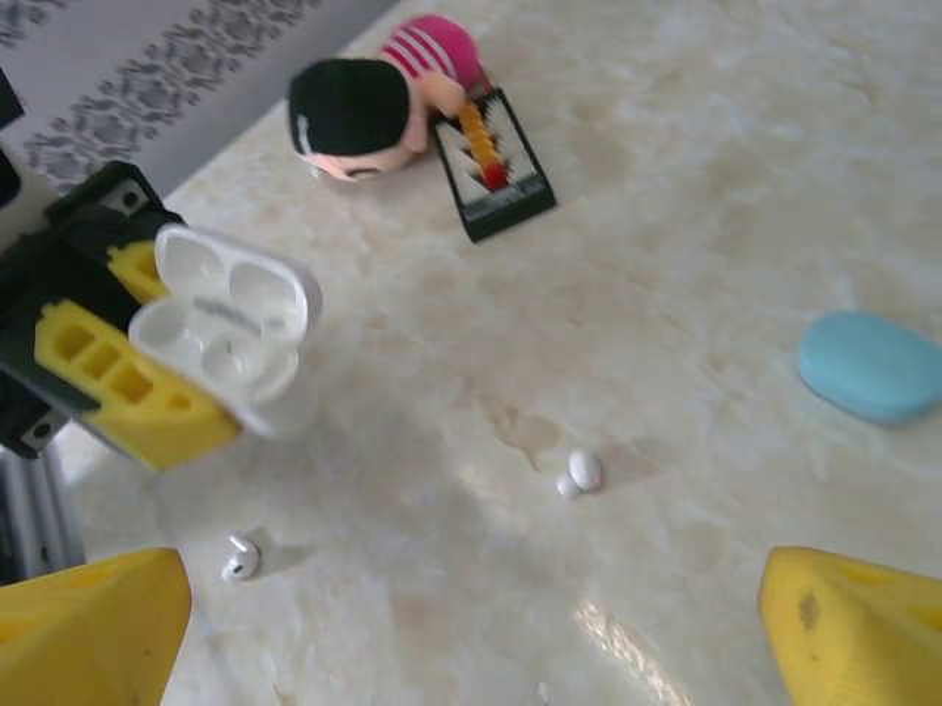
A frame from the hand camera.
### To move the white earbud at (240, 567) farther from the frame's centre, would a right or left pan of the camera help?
right

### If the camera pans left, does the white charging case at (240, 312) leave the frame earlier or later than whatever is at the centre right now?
later

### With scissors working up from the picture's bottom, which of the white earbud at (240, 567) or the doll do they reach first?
the white earbud

